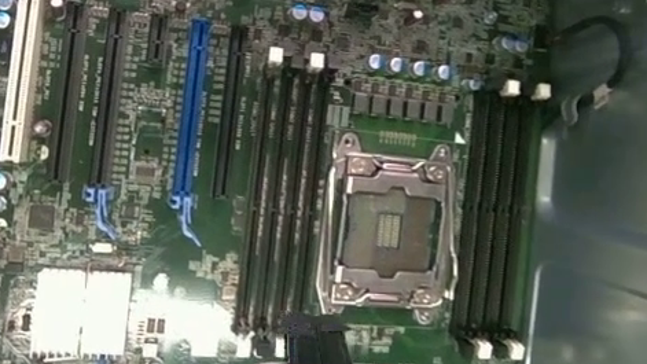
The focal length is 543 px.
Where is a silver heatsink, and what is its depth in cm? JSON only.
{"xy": [81, 309], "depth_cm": 26.6}
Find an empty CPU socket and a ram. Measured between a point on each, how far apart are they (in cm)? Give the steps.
Empty CPU socket: pixel (388, 221), depth ≈ 30.1 cm
Ram: pixel (300, 220), depth ≈ 29.2 cm
Gap in the image plane ≈ 4.9 cm
Depth gap = 30.1 - 29.2 = 0.9 cm
Straight-line distance = √(gap in the image plane² + depth gap²) = √(4.9² + 0.9²) = 5.0 cm
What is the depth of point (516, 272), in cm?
31.6
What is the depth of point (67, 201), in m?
0.270
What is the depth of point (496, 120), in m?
0.314
